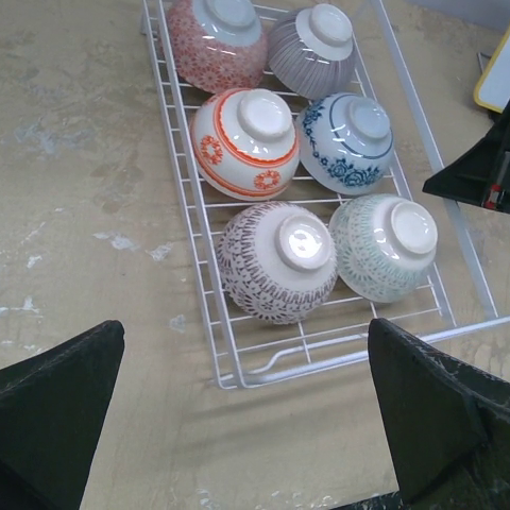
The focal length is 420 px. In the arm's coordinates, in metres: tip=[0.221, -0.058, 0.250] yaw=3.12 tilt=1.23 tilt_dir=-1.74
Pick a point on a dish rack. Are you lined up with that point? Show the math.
Dish rack: at (254, 353)
Spot straight below the gripper: (152, 380)
Error right in the picture ~ 0.093 m
Error up in the picture ~ 0.027 m
Picture right, in the arm's axes = (cos(yaw), sin(yaw)) = (cos(3.12), sin(3.12)) = (-1.000, 0.022)
Picture up, in the arm's axes = (-sin(yaw), cos(yaw)) = (-0.022, -1.000)
Move = error right * picture right + error up * picture up = 0.093 * (-1.000, 0.022) + 0.027 * (-0.022, -1.000) = (-0.094, -0.025) m
Target = tip + move = (0.221, -0.058) + (-0.094, -0.025) = (0.127, -0.083) m
Length of the move = sqrt((-0.094)**2 + (-0.025)**2) = 0.097 m
Lined up (within 0.02 m)? 0.097 >= 0.02, so no
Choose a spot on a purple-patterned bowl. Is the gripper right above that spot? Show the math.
Purple-patterned bowl: at (312, 50)
Spot straight below the gripper: (152, 380)
Error right in the picture ~ 0.115 m
Error up in the picture ~ 0.319 m
Picture right, in the arm's axes = (cos(yaw), sin(yaw)) = (cos(3.12), sin(3.12)) = (-1.000, 0.022)
Picture up, in the arm's axes = (-sin(yaw), cos(yaw)) = (-0.022, -1.000)
Move = error right * picture right + error up * picture up = 0.115 * (-1.000, 0.022) + 0.319 * (-0.022, -1.000) = (-0.122, -0.316) m
Target = tip + move = (0.221, -0.058) + (-0.122, -0.316) = (0.099, -0.374) m
Length of the move = sqrt((-0.122)**2 + (-0.316)**2) = 0.339 m
Lined up (within 0.02 m)? 0.339 >= 0.02, so no
